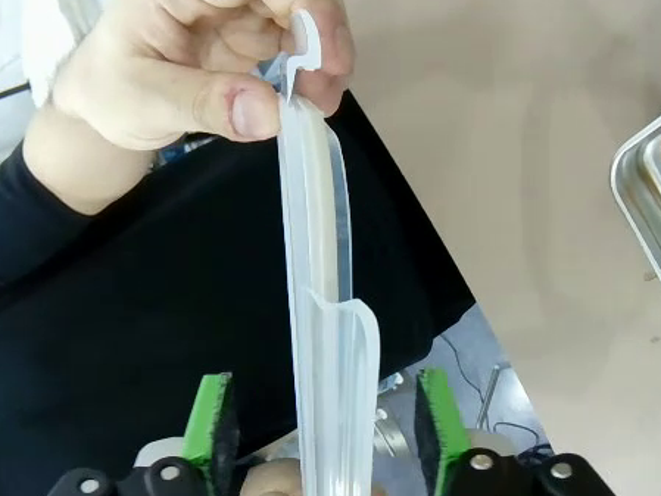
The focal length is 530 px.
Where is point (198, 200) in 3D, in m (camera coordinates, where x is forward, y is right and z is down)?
(0.524, -0.133, -0.048)

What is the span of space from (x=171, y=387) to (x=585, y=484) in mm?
441

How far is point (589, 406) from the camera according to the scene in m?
0.468

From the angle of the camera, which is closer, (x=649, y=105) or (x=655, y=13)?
(x=655, y=13)

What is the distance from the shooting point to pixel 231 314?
50.6 centimetres

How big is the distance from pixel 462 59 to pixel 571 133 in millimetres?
110

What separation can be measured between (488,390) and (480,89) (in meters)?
1.584

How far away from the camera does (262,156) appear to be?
562mm

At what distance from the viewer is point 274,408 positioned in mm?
514

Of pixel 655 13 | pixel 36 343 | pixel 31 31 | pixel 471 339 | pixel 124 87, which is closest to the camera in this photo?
pixel 124 87

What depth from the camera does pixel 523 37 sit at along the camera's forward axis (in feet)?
1.212

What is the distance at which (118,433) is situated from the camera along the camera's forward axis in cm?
45.2

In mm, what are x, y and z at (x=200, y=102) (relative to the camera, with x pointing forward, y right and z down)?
(172, -44, -49)

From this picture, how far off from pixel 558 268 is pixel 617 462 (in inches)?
8.91

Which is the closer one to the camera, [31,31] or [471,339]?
[31,31]

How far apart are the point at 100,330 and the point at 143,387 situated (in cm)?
6.7

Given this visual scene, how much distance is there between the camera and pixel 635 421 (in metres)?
0.431

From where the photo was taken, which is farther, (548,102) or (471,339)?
(471,339)

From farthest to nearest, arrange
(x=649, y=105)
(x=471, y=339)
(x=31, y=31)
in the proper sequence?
(x=471, y=339) > (x=31, y=31) > (x=649, y=105)

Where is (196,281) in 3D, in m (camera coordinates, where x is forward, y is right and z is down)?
(0.502, -0.129, 0.033)

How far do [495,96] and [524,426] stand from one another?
5.473ft

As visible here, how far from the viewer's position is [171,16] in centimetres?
18.7

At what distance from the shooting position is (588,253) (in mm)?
408
